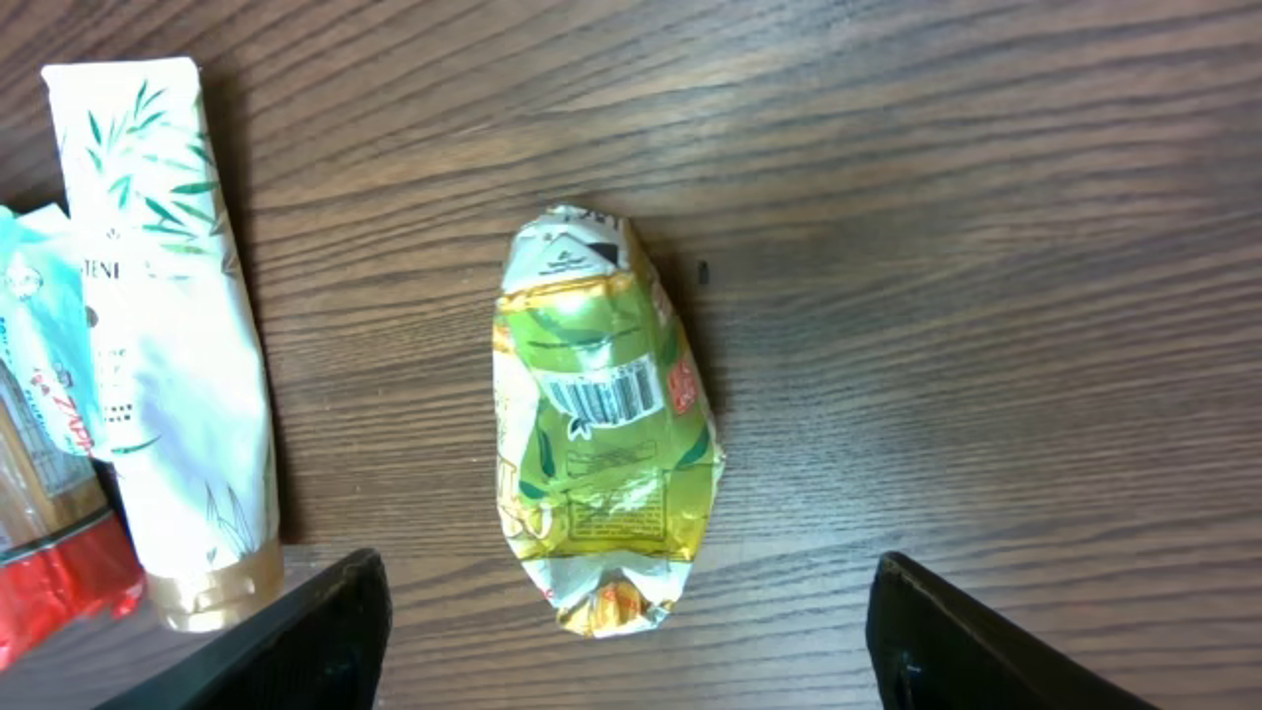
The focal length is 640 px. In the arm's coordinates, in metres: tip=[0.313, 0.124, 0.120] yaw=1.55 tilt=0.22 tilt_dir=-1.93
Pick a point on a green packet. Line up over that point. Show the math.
Green packet: pixel (612, 452)
Spot straight below the gripper: (699, 356)
Offset right in the image ~ -0.020 m
Offset up in the image ~ -0.020 m
Image right, in the arm's axes = (cos(yaw), sin(yaw)) = (cos(1.55), sin(1.55)) = (0.021, 1.000)
Image up, in the arm's axes = (-sin(yaw), cos(yaw)) = (-1.000, 0.021)
Move = offset right * image right + offset up * image up = -0.020 * (0.021, 1.000) + (-0.020) * (-1.000, 0.021) = (0.020, -0.020) m
Goal = tip + move = (0.313, 0.124) + (0.020, -0.020) = (0.333, 0.104) m
Length of the move = sqrt(0.020**2 + (-0.020)**2) = 0.028 m
Lined up before the move (within 0.02 m)? 0.028 >= 0.02, so no
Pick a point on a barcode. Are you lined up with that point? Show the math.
Barcode: pixel (606, 397)
Spot straight below the gripper: (699, 356)
Offset right in the image ~ -0.021 m
Offset up in the image ~ -0.003 m
Image right, in the arm's axes = (cos(yaw), sin(yaw)) = (cos(1.55), sin(1.55)) = (0.021, 1.000)
Image up, in the arm's axes = (-sin(yaw), cos(yaw)) = (-1.000, 0.021)
Move = offset right * image right + offset up * image up = -0.021 * (0.021, 1.000) + (-0.003) * (-1.000, 0.021) = (0.003, -0.021) m
Goal = tip + move = (0.313, 0.124) + (0.003, -0.021) = (0.316, 0.103) m
Length of the move = sqrt(0.003**2 + (-0.021)**2) = 0.021 m
Lined up (within 0.02 m)? 0.021 >= 0.02, so no
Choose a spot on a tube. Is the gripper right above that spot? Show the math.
Tube: pixel (182, 383)
Spot straight below the gripper: (699, 356)
Offset right in the image ~ -0.186 m
Offset up in the image ~ -0.026 m
Image right, in the arm's axes = (cos(yaw), sin(yaw)) = (cos(1.55), sin(1.55)) = (0.021, 1.000)
Image up, in the arm's axes = (-sin(yaw), cos(yaw)) = (-1.000, 0.021)
Move = offset right * image right + offset up * image up = -0.186 * (0.021, 1.000) + (-0.026) * (-1.000, 0.021) = (0.022, -0.187) m
Goal = tip + move = (0.313, 0.124) + (0.022, -0.187) = (0.335, -0.063) m
Length of the move = sqrt(0.022**2 + (-0.187)**2) = 0.188 m
Lined up (within 0.02 m)? 0.188 >= 0.02, so no
